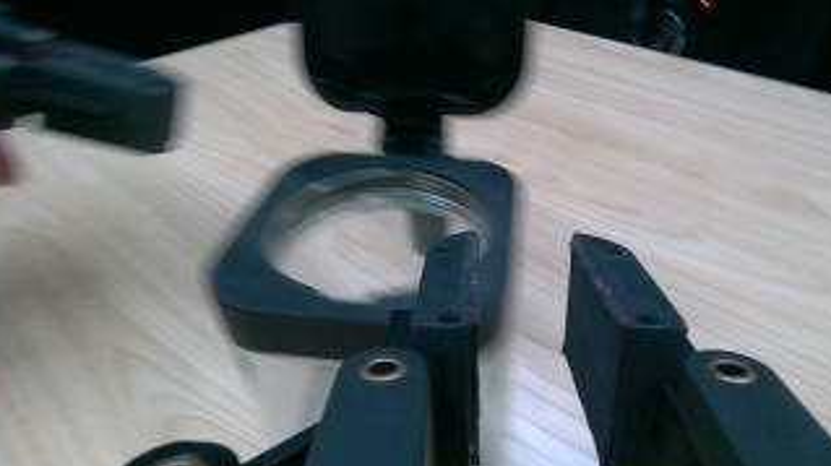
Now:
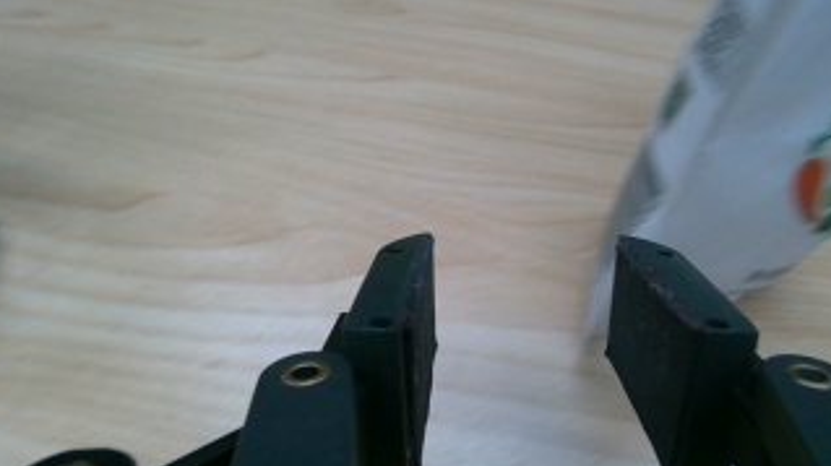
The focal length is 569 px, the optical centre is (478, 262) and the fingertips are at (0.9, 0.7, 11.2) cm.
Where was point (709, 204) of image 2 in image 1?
out of view
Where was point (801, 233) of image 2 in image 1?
out of view
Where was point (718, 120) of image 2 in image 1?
out of view
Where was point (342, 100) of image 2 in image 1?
[781, 305]
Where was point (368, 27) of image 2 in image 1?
[795, 228]
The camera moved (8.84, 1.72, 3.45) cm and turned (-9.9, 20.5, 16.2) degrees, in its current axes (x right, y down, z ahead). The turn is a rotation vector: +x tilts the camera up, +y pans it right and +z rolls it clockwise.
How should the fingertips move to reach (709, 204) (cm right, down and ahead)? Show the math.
Same point in image 1: out of view, so can't triangulate
Depth by eye ≈ 12.3 cm
Right of the camera = (x − centre x) × depth / focal length = (709 − 478) × 12.3 / 569 = 5.0 cm
Down from the camera = (y − centre y) × depth / focal length = (204 − 262) × 12.3 / 569 = -1.3 cm
From the fingertips = (right, down, depth) − fingertips = (5.0, -1.3, 12.3) − (0.9, 0.7, 11.2) = (4.1, -2.0, 1.1) cm
Would closing now pinch that exact spot? no
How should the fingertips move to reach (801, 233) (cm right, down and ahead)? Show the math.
Same point in image 1: out of view, so can't triangulate
Depth by eye ≈ 13.0 cm
Right of the camera = (x − centre x) × depth / focal length = (801 − 478) × 13.0 / 569 = 7.4 cm
Down from the camera = (y − centre y) × depth / focal length = (233 − 262) × 13.0 / 569 = -0.7 cm
From the fingertips = (right, down, depth) − fingertips = (7.4, -0.7, 13.0) − (0.9, 0.7, 11.2) = (6.5, -1.4, 1.8) cm
Would closing now pinch that exact spot? no
